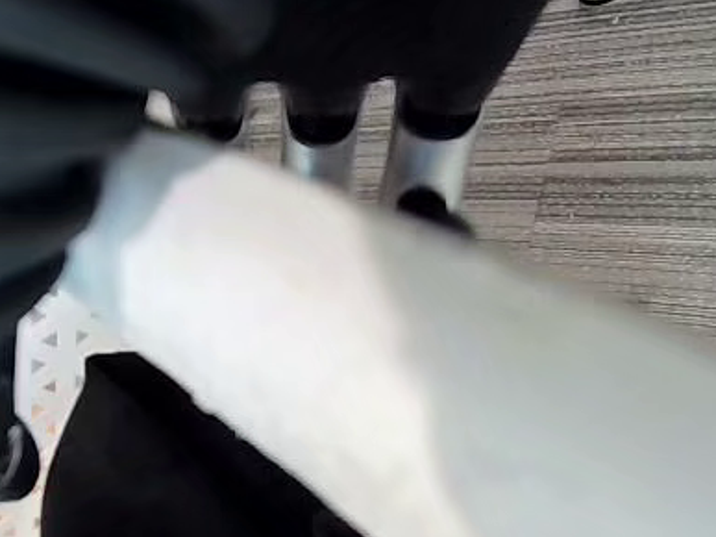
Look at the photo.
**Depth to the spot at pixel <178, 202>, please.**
86mm

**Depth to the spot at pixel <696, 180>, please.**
582mm

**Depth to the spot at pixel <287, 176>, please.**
82mm

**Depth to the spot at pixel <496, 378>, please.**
66mm

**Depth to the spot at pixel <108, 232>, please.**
92mm

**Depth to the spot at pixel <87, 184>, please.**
70mm

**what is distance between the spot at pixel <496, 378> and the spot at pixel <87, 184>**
57mm

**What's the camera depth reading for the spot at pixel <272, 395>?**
79mm

